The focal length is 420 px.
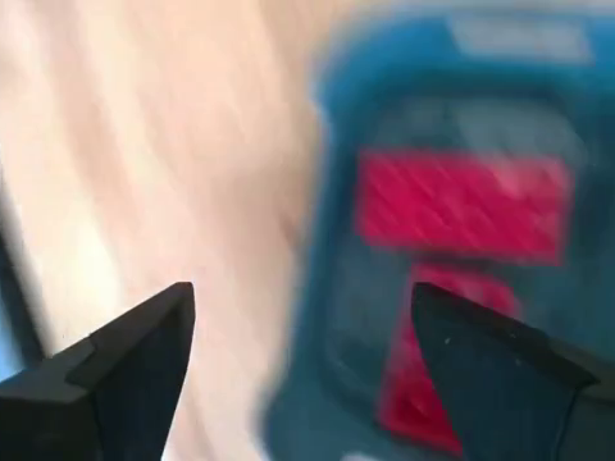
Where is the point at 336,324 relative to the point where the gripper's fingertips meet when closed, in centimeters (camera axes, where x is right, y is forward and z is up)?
(1.3, 7.2, -2.3)

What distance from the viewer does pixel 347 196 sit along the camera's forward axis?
0.585 ft

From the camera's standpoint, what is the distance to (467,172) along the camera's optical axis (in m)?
0.14

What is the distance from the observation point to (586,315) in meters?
0.17

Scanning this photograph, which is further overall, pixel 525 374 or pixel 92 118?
pixel 92 118

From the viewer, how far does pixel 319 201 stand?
0.18m

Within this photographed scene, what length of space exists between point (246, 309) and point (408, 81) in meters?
0.12

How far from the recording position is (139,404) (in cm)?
6.8

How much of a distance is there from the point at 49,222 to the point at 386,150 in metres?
0.19

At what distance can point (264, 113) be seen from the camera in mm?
181

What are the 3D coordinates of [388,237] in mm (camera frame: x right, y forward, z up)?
(28, 151, -2)

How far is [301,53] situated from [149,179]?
0.10 meters

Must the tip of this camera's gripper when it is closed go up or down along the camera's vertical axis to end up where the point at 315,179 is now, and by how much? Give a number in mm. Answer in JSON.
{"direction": "up", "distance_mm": 40}

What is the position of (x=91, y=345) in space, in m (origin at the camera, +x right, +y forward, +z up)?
(-0.036, 0.065, -0.019)

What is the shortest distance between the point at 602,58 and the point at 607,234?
6.1cm

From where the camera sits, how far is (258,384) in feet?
0.67

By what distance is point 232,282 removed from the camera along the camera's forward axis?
7.82 inches

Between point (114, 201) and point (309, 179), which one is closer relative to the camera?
point (309, 179)

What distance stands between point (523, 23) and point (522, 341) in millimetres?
127

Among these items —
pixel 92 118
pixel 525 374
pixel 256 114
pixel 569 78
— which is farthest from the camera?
pixel 92 118

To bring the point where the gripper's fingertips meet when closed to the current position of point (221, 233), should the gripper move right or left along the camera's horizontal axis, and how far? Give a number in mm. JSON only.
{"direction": "left", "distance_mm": 41}

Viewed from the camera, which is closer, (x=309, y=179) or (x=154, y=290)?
(x=309, y=179)

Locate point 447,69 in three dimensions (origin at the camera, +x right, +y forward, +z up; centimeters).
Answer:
(5.3, 16.1, 6.1)

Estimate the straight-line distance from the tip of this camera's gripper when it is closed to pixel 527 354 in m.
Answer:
0.05

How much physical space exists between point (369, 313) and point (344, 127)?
7.8 centimetres

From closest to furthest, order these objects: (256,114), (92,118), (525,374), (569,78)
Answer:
1. (525,374)
2. (569,78)
3. (256,114)
4. (92,118)

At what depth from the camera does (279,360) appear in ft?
0.66
